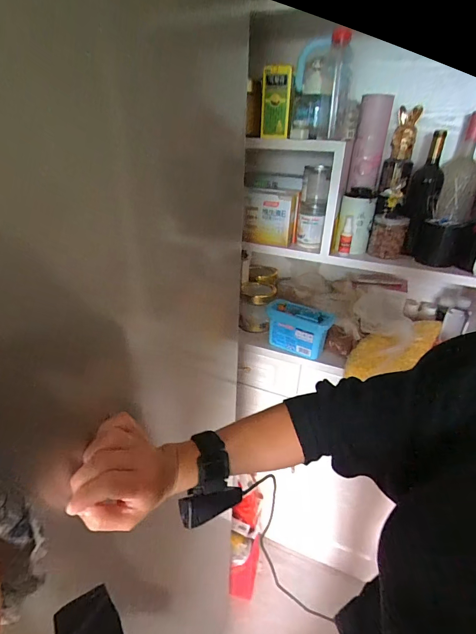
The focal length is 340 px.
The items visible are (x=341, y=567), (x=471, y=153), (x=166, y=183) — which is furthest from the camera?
(x=341, y=567)

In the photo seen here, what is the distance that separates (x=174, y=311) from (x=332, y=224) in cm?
64.0

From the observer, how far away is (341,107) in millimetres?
782

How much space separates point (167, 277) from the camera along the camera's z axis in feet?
3.87

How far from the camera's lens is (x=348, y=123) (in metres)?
0.81

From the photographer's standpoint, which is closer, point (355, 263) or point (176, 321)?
point (355, 263)

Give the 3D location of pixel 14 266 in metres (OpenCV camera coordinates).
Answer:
(-0.665, -0.151, 1.024)

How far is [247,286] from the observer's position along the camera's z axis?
105.9 centimetres

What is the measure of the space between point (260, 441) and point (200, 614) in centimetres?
110.7

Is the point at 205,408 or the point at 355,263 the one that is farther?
the point at 205,408

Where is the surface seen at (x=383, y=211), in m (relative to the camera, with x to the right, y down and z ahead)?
(0.363, -0.263, 0.860)

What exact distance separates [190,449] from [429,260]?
0.74 metres

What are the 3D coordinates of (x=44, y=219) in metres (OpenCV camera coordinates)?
(-0.533, -0.268, 0.944)

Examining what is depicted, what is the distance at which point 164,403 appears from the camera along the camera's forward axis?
1231mm

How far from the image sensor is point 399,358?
0.85 meters

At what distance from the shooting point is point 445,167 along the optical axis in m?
0.85

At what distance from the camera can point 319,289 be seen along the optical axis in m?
1.08

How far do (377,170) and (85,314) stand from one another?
1.01 m

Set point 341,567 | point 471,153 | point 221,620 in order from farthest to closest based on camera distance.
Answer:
1. point 341,567
2. point 221,620
3. point 471,153

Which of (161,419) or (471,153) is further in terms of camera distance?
(161,419)

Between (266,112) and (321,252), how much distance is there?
0.36 meters

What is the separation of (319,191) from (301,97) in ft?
0.73

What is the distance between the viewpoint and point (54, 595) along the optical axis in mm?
1018
